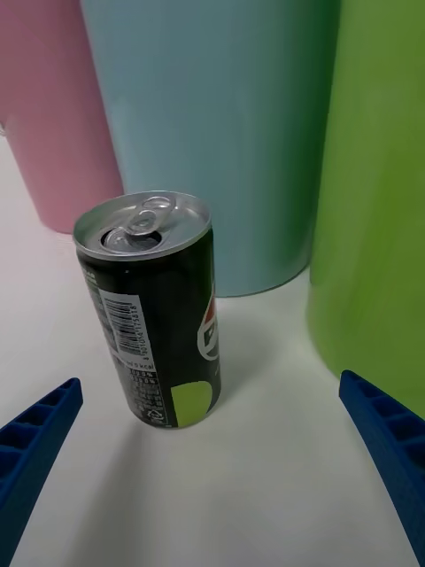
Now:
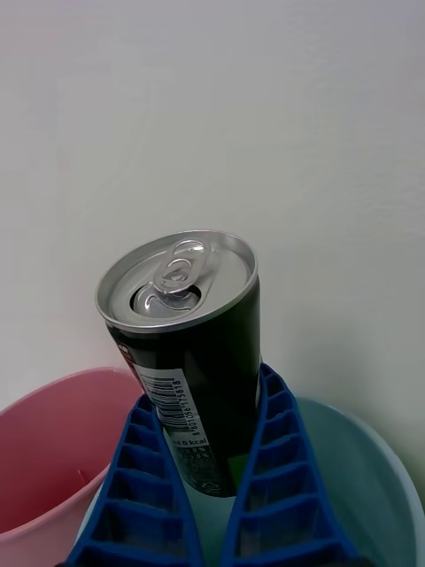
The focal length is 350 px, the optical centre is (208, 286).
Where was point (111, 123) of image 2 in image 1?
out of view
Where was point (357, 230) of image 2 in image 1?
out of view
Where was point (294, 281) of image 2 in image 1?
out of view
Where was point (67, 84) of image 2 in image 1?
out of view
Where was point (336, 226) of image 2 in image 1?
out of view
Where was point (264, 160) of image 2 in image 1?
out of view
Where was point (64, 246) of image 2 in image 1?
out of view
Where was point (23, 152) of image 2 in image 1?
out of view
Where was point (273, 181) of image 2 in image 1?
out of view
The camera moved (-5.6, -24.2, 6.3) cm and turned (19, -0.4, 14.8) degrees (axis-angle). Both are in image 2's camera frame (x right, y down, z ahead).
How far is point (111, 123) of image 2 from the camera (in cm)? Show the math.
In image 1: out of view, so can't triangulate
Depth by eye ≈ 22.3 cm
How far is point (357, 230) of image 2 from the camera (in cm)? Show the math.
In image 1: out of view, so can't triangulate
Depth by eye ≈ 17.7 cm
